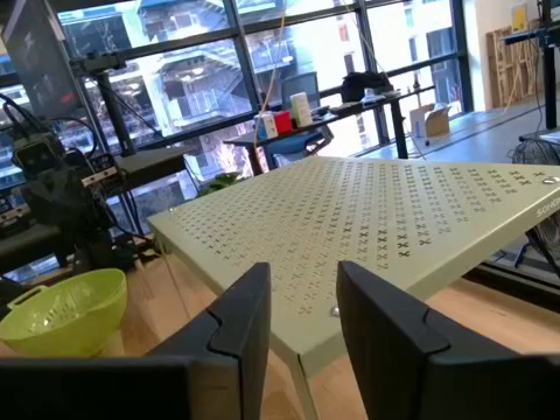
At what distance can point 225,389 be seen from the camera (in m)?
0.049

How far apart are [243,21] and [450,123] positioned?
3.035 m

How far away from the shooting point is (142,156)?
4.184 ft

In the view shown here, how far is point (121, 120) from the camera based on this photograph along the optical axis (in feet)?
4.729

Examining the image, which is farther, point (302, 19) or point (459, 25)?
point (459, 25)

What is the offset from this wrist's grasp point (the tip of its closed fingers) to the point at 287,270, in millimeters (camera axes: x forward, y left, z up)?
(106, 5, -15)

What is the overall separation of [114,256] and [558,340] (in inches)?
26.27

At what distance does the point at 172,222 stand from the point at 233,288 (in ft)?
1.007

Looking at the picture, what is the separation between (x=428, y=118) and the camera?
4554mm

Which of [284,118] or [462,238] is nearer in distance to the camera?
[462,238]

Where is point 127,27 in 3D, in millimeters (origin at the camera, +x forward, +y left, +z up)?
(3333, 1356, 1625)

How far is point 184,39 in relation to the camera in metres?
3.514

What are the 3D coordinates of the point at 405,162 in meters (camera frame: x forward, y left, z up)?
(0.362, -0.119, 0.045)

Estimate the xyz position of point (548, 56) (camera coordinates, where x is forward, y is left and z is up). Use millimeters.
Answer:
(3088, -2184, 1248)

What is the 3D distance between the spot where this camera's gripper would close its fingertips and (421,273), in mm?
88

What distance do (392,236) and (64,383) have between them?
0.677 feet

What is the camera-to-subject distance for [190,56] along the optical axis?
352.7 centimetres

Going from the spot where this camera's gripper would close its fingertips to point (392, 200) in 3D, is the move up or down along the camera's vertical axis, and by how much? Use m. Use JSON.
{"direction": "up", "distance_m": 0.026}

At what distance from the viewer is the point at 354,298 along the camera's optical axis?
0.088 metres

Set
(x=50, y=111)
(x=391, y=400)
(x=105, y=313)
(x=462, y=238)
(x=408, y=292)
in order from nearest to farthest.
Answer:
1. (x=391, y=400)
2. (x=408, y=292)
3. (x=462, y=238)
4. (x=105, y=313)
5. (x=50, y=111)

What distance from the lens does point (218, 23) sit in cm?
362.7

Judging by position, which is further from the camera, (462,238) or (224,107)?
(224,107)

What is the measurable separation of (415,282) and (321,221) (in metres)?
0.112

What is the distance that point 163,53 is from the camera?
3.436 meters

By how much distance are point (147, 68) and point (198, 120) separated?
64.1 cm

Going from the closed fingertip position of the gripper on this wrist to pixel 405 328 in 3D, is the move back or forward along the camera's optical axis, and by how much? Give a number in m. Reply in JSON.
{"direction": "back", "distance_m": 0.042}

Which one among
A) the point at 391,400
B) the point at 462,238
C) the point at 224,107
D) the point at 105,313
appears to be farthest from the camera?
the point at 224,107
